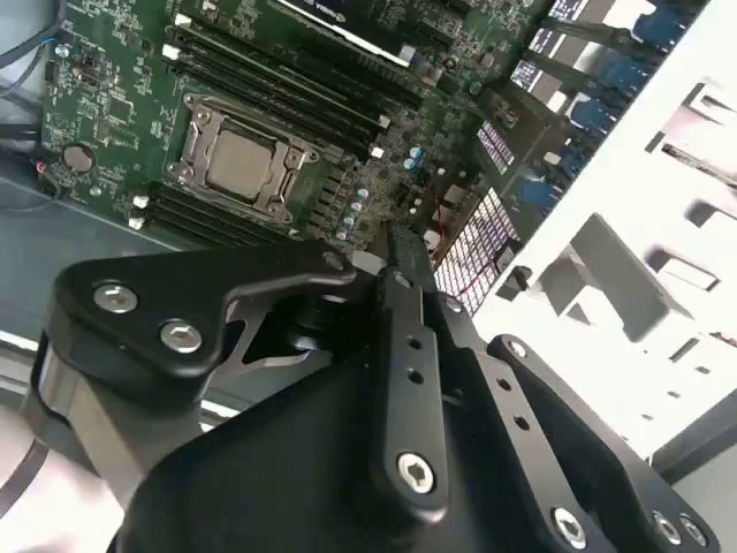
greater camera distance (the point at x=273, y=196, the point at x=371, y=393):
The point at x=273, y=196
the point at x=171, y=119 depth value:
33 centimetres
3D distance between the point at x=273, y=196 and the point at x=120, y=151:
12 centimetres
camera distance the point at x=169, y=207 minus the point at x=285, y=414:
29 centimetres
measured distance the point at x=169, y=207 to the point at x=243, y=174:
7 centimetres
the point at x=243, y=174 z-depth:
34 centimetres
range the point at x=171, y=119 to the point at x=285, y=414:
32 centimetres
